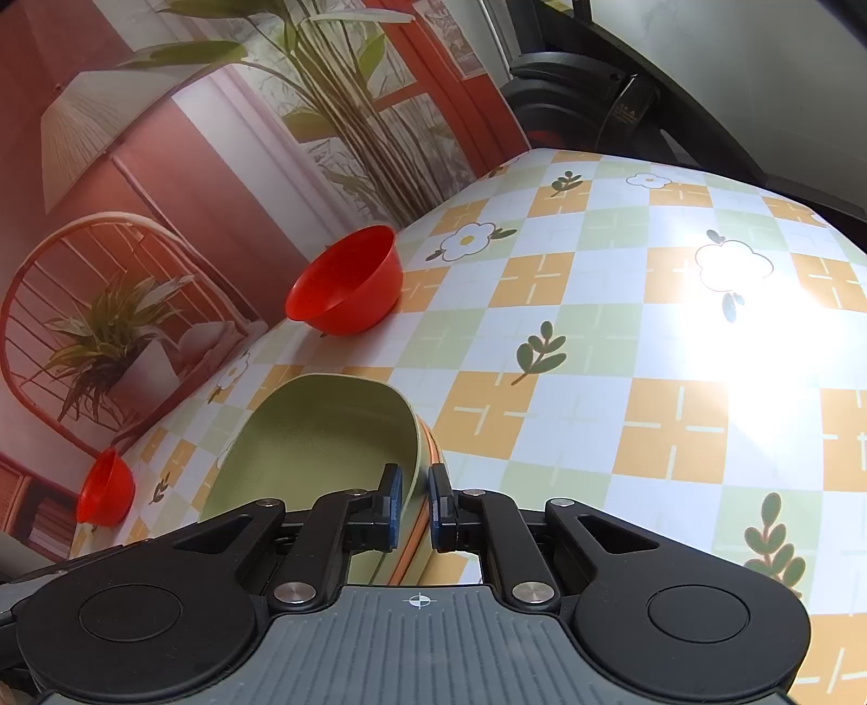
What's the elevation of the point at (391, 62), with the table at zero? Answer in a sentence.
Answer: It's 0.169 m up.
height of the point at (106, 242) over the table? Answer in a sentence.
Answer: It's 0.228 m up.
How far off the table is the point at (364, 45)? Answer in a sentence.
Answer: It's 0.212 m up.
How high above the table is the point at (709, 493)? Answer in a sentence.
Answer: It's 0.000 m up.
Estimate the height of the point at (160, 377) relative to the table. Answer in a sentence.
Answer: It's 0.016 m up.
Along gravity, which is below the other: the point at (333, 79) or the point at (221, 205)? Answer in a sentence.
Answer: The point at (221, 205) is lower.
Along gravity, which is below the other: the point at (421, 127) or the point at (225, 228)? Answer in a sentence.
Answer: The point at (421, 127) is lower.
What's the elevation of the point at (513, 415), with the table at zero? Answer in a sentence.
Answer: It's 0.000 m up.
